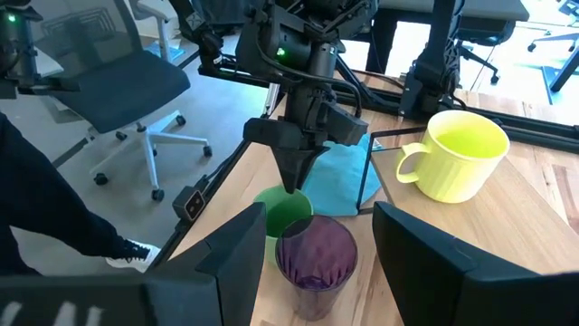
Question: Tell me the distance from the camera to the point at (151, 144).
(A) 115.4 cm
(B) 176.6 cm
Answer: B

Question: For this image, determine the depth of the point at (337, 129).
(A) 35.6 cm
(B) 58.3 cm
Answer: A

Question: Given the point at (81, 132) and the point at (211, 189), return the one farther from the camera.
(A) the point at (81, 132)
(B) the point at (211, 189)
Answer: A

